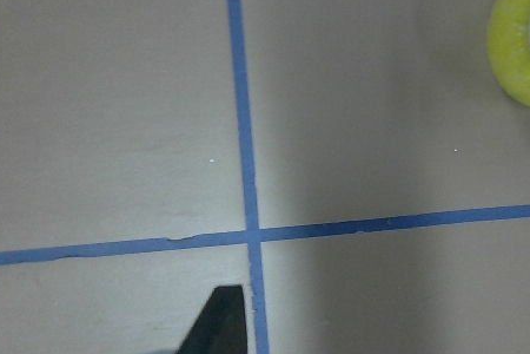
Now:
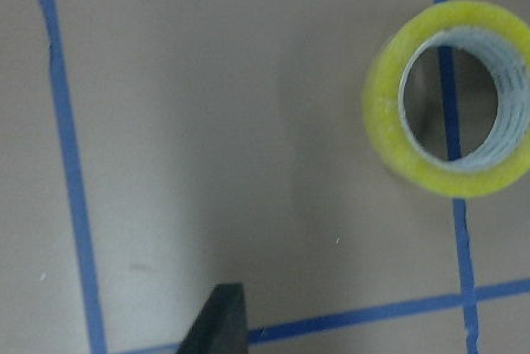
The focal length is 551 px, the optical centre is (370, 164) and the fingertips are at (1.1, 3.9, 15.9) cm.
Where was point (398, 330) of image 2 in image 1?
[501, 231]
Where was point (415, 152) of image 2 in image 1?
out of view
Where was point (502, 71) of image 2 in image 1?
out of view
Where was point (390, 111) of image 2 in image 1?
[522, 35]
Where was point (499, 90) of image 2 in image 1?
out of view
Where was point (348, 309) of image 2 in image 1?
[460, 209]
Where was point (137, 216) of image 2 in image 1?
[291, 116]
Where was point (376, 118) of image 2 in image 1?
[509, 40]
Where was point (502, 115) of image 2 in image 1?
out of view
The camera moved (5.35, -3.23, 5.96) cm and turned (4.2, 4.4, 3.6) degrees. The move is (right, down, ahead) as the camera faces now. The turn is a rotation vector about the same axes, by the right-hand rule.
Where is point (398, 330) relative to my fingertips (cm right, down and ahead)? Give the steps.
Match in image 1: (501, 231)
Lens distortion: small
With the camera's turn undone = (501, 231) rotated by (-4.2, -4.4, -3.6) degrees = (463, 264)
Parallax in y = 264 - 330 = -66 px
Pixels from centre = 264 - 164 = 100 px
Depth = (focal length * move down - pixels from centre * move ahead) / parallax = (551 * (-3.23) - 100 * 5.96) / (-66) = (-1779.73 - 596) / (-66) = -2375.73 / (-66) = 36.0 cm
Right of the camera = (x - centre x) * depth / focal length = (398 - 370) * 36.0 / 551 = 1.8 cm
Down from the camera = (y - centre y) * depth / focal length = (330 - 164) * 36.0 / 551 = 10.8 cm
From the fingertips = (right, down, depth) - fingertips = (1.8, 10.8, 36.0) - (1.1, 3.9, 15.9) = (0.7, 6.9, 20.1) cm
If I closed now, would that point be between the fingertips? no
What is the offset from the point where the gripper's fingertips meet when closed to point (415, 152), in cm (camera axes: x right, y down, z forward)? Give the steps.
Match in image 1: out of view, so can't triangulate
Depth ≈ 30.8 cm
Right of the camera = (x - centre x) * depth / focal length = (415 - 370) * 30.8 / 551 = 2.5 cm
Down from the camera = (y - centre y) * depth / focal length = (152 - 164) * 30.8 / 551 = -0.7 cm
From the fingertips = (right, down, depth) - fingertips = (2.5, -0.7, 30.8) - (1.1, 3.9, 15.9) = (1.4, -4.6, 14.9) cm
If I closed now, would that point be between the fingertips? no
